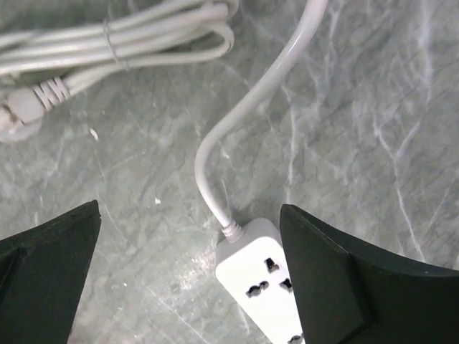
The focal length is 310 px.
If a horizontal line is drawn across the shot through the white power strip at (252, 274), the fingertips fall above it.
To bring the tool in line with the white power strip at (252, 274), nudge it right.
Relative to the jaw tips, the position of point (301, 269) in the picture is lower.
